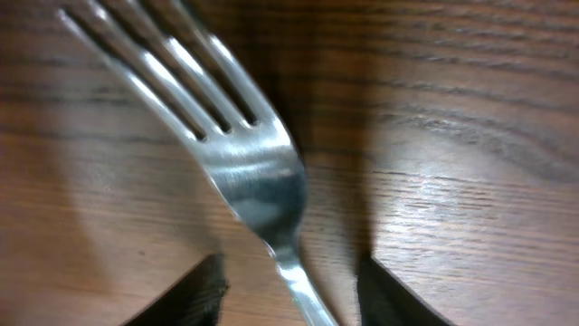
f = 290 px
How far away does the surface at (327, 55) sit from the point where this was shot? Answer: Depth: 0.065 m.
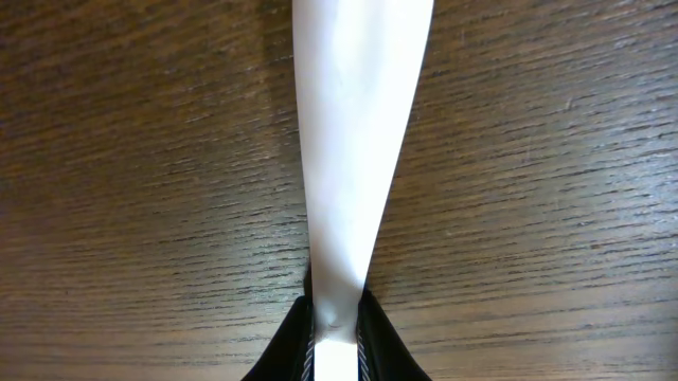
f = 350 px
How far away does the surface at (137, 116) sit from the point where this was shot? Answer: Depth: 0.077 m.
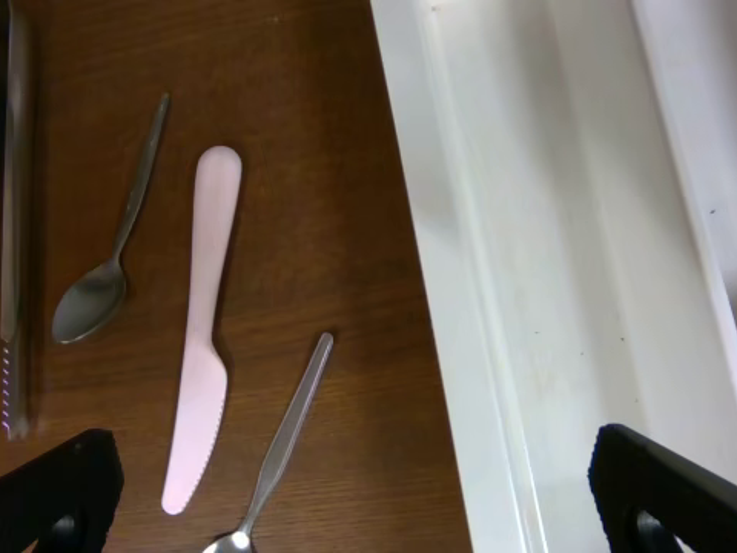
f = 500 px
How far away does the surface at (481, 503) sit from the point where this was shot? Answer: Depth: 0.166 m.
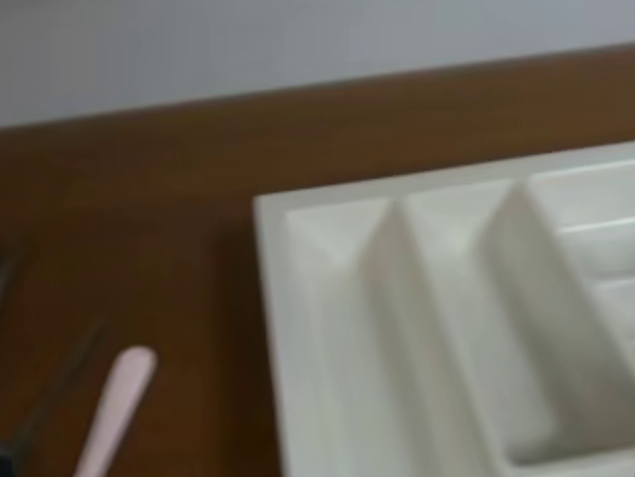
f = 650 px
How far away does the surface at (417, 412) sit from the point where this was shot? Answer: Depth: 0.355 m.
